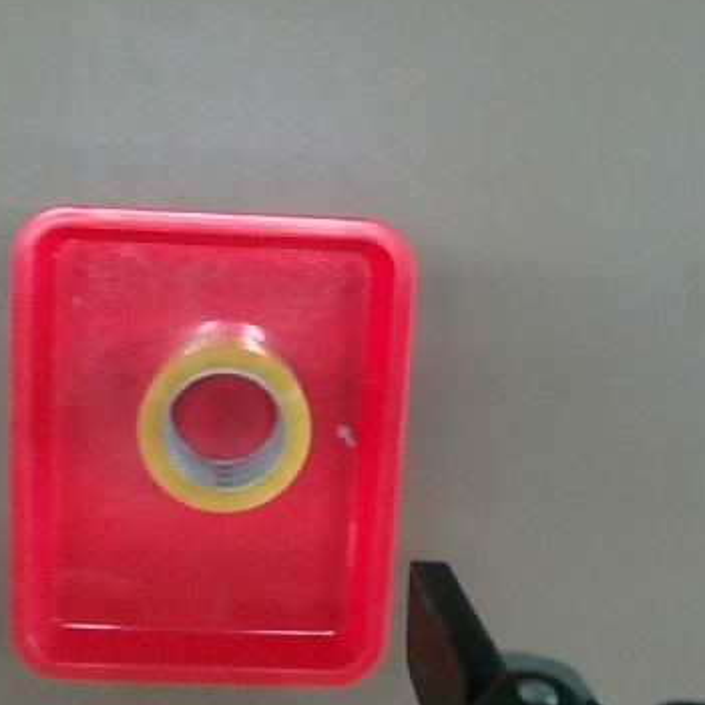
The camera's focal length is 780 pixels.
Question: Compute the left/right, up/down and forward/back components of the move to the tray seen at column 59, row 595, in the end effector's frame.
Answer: Go 0.116 m to the left, 0.205 m down and 0.383 m forward.

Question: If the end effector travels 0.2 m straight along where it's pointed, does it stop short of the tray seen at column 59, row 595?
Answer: Yes.

